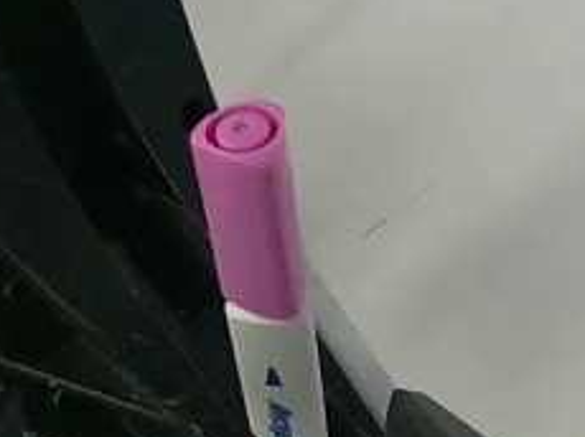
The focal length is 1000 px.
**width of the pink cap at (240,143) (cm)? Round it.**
1 centimeter

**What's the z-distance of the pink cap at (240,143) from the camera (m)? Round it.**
0.12 meters

